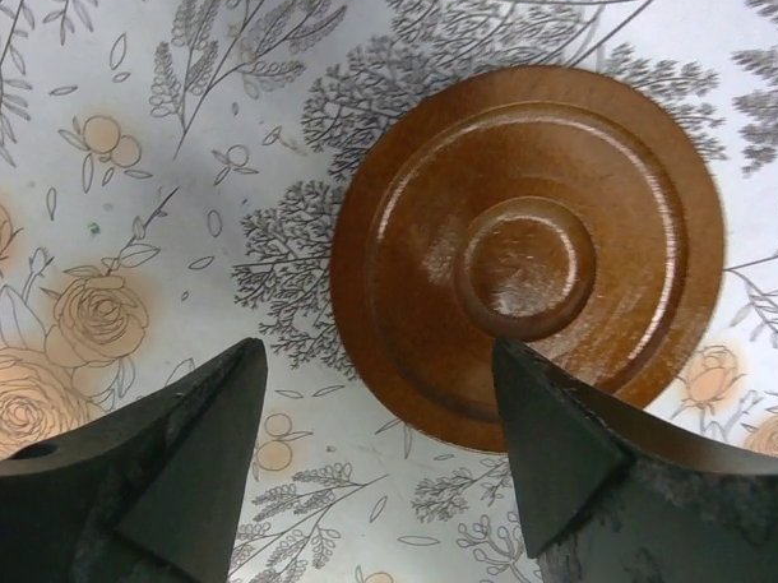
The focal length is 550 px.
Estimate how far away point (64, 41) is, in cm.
14.2
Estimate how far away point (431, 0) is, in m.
0.14
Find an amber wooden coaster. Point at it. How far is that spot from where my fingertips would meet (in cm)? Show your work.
Where the fingertips would meet: at (378, 351), depth ≈ 14.9 cm
Amber wooden coaster: at (528, 228), depth ≈ 15.3 cm
Forward = object depth - fingertip depth = 15.3 - 14.9 = 0.4 cm
Right of the fingertips ≈ 4.1 cm
Down from the fingertips ≈ -3.3 cm
Straight-line distance = √(forward² + right² + down²) = √(0.4² + 4.1² + (-3.3)²) = 5.3 cm
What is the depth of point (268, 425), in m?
0.17
